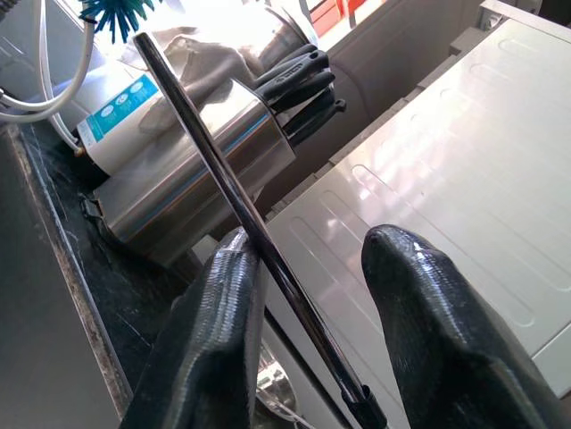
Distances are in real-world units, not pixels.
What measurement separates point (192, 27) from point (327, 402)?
601 mm

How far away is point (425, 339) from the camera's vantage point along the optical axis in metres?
0.06

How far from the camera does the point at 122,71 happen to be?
1.659 ft

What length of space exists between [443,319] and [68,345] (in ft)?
0.99

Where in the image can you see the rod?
(206, 144)

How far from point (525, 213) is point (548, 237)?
5.3 centimetres

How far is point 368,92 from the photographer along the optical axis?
0.84 metres

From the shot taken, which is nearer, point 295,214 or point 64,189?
point 64,189

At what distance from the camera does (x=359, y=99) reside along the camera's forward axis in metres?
0.84

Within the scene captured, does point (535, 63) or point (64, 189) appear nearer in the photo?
point (64, 189)

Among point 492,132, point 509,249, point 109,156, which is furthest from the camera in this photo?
point 492,132

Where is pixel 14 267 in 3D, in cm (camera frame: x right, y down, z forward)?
(-24.4, 5.0, 31.7)

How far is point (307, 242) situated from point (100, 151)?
399mm

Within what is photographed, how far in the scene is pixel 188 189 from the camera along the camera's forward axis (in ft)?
1.34

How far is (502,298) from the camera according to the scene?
1.872 feet

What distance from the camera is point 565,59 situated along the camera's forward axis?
2.315 ft

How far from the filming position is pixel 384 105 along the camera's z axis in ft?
2.87

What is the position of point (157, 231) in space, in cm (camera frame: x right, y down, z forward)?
(-15.1, 2.3, 41.6)
